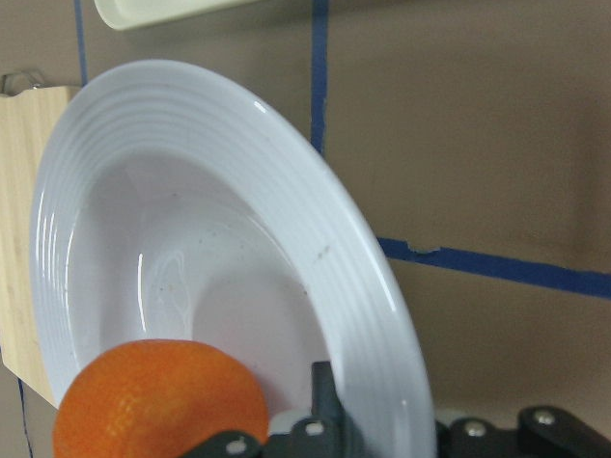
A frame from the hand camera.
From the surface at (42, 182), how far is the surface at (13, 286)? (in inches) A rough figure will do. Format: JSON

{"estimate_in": 15}

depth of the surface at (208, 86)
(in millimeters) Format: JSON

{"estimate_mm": 141}

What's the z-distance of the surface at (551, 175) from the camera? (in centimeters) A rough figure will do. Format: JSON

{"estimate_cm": 18}

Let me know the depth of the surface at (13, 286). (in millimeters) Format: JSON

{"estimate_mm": 518}

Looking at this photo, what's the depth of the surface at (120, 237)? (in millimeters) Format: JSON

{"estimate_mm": 214}

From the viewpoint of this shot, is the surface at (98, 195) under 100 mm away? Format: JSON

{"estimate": false}

